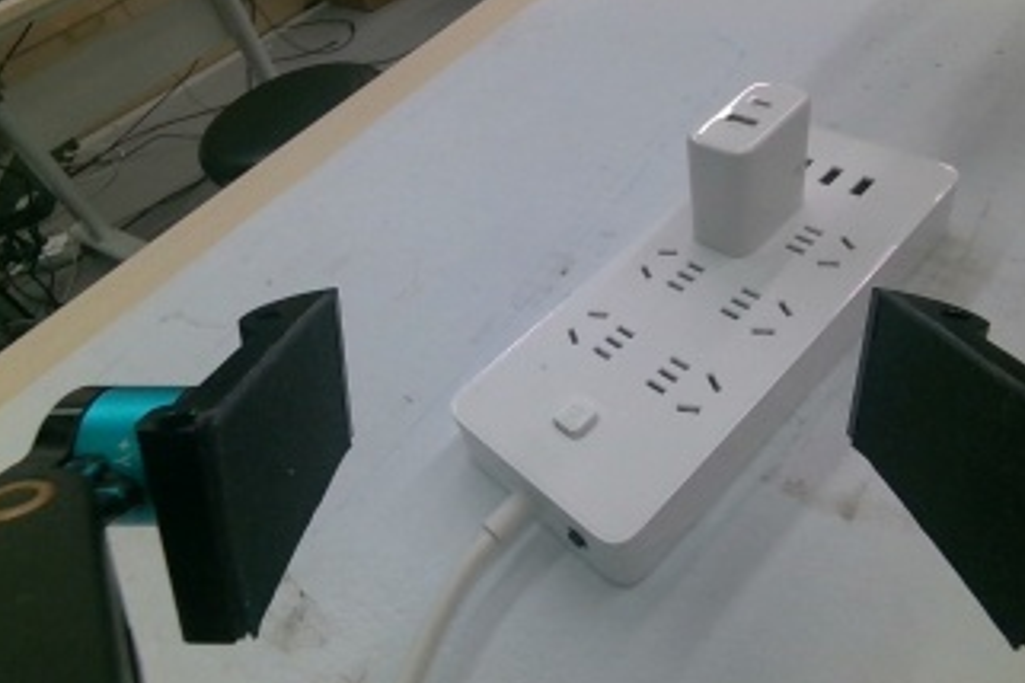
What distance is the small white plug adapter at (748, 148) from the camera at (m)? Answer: 0.239 m.
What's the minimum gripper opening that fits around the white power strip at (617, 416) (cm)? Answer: 8.9 cm.
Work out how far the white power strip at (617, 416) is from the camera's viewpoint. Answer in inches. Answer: 9.2 in.
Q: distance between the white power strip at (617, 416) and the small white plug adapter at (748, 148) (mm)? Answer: 103 mm.
